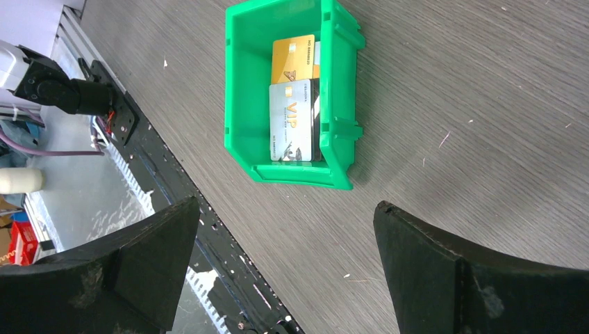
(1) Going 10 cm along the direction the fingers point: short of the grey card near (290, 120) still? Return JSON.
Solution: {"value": true}
